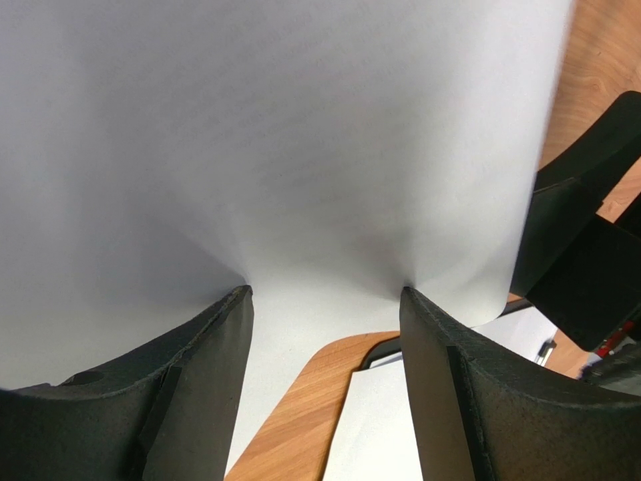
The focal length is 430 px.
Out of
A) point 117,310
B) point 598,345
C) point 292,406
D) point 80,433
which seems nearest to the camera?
point 80,433

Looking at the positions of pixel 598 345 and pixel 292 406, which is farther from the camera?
pixel 292 406

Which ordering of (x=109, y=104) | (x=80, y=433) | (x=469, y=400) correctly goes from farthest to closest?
(x=109, y=104)
(x=469, y=400)
(x=80, y=433)

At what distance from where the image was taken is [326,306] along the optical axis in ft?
0.590

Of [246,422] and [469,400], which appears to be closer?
[469,400]

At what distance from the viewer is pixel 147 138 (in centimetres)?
11.0

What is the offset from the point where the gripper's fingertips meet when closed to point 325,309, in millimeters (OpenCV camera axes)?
(1, 8, 31)

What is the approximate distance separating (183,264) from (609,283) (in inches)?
6.62

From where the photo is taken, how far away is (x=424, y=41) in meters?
0.140

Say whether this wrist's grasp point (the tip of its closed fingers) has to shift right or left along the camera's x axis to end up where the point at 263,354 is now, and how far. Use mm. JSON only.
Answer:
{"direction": "left", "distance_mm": 24}

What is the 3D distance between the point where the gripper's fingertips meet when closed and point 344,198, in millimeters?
37

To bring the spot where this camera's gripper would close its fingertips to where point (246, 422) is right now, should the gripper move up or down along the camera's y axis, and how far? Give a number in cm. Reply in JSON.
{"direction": "down", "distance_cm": 5.7}

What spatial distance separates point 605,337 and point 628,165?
0.237 ft

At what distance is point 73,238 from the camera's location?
0.108 metres

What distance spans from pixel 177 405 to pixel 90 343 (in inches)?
2.58

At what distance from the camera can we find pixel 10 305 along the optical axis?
0.347 ft

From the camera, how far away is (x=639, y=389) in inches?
4.33

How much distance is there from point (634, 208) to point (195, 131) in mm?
188

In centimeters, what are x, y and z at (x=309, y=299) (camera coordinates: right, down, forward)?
(-0.4, 2.4, 17.3)

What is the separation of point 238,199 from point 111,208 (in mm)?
37

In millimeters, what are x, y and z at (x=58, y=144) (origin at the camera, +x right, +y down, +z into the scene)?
(-59, -22, 98)

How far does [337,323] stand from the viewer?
190mm

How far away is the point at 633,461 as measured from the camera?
0.043 metres

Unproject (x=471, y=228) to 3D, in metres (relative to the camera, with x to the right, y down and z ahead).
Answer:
(0.060, -0.005, 0.171)

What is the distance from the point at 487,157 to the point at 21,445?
6.36 inches

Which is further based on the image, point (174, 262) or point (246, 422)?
point (246, 422)

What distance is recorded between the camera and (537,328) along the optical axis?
1.307 ft
